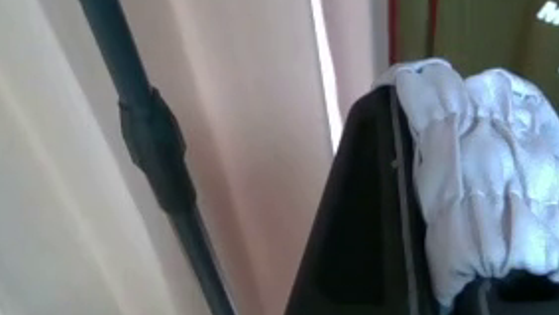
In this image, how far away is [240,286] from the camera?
3.030ft

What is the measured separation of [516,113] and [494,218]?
0.082 ft

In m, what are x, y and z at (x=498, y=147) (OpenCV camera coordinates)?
(0.033, -0.002, 0.096)

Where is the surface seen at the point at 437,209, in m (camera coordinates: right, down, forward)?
(0.023, 0.007, 0.092)

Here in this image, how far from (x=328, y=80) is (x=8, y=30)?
278 millimetres

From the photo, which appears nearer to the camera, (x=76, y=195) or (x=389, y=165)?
(x=389, y=165)

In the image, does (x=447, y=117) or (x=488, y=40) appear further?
(x=488, y=40)

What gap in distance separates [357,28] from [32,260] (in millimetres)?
448

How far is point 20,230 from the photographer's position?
72.2 cm

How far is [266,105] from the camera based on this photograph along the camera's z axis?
2.191 ft

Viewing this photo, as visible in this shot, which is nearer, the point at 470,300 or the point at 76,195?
the point at 470,300

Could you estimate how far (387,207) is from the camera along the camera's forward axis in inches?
3.78

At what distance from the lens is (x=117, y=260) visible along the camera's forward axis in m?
0.83

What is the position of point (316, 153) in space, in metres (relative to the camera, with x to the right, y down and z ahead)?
(0.041, -0.005, 0.704)

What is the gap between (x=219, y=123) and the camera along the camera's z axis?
2.339 feet

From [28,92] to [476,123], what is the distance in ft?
1.92

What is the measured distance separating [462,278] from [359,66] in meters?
0.54

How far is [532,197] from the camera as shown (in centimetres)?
8.8

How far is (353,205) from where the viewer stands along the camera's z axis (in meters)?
0.10

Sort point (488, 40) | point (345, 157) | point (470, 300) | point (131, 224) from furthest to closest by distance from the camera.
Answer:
point (131, 224) > point (488, 40) > point (345, 157) > point (470, 300)

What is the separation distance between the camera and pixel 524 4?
486mm

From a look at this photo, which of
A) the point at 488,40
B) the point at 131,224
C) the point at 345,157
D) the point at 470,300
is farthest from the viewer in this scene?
the point at 131,224

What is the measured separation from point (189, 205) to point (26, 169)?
294 millimetres
